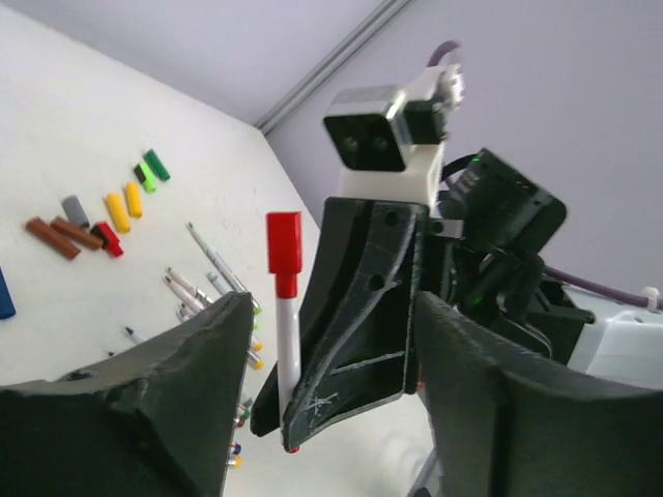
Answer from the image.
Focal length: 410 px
I'm trying to tell which is farther from the camera, the surface at (312, 432) or the surface at (159, 106).
Options: the surface at (312, 432) | the surface at (159, 106)
Answer:
the surface at (159, 106)
Work out how far the surface at (606, 450) is from the surface at (159, 106).
Options: 66.4 cm | 96.4 cm
Answer:
66.4 cm
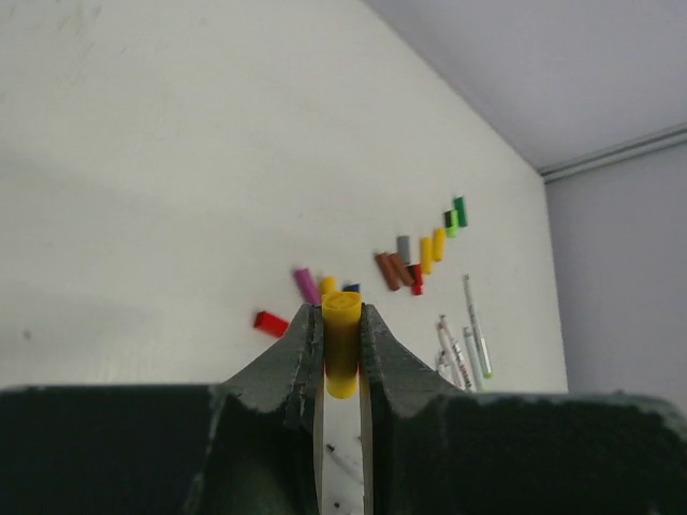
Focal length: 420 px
I'm trying to tell which is farther from the camera, the surface at (402, 164) or the surface at (214, 130).
Options: the surface at (402, 164) | the surface at (214, 130)
Answer:
the surface at (402, 164)
Work out how far the surface at (602, 93) is from the surface at (402, 164).
Options: 61.8 cm | 42.9 cm | 89.2 cm
Answer:
42.9 cm
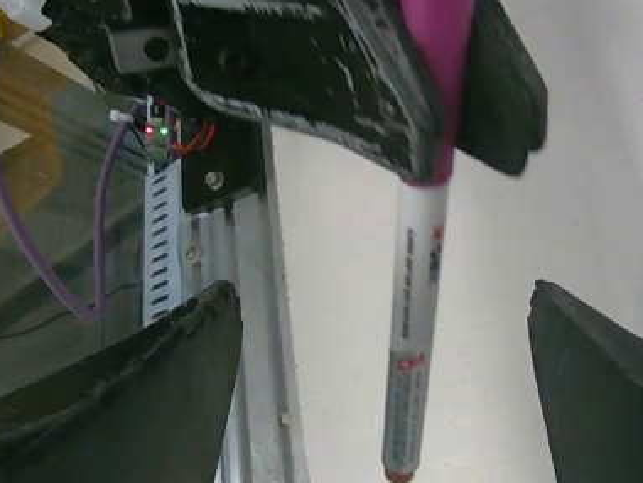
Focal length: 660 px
I'm trying to tell which is farther from the camera, the surface at (140, 394) or the surface at (108, 338).
Options: the surface at (108, 338) | the surface at (140, 394)
Answer:
the surface at (108, 338)
Work out how far the surface at (296, 399) is from the surface at (623, 130).
Options: 14.5 cm | 24.3 cm
Answer:
24.3 cm
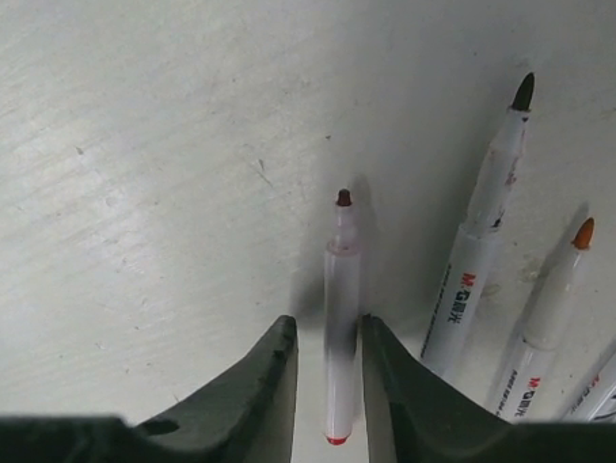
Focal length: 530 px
Work out how far the surface at (312, 336) is from the surface at (229, 374).
Options: 1.9 cm | 3.3 cm | 5.7 cm | 10.0 cm
Answer:
5.7 cm
